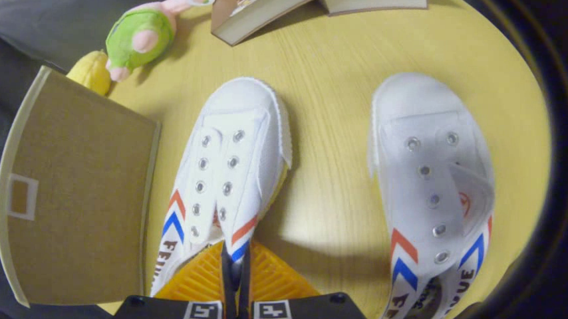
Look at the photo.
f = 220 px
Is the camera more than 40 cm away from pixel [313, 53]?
nope
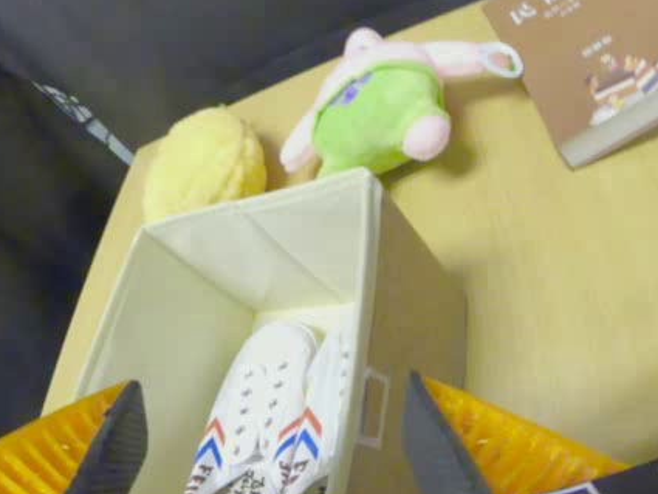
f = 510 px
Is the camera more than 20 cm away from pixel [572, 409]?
yep
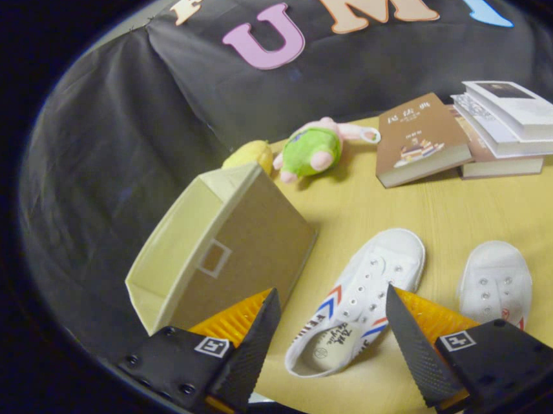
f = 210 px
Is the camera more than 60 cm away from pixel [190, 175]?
yep
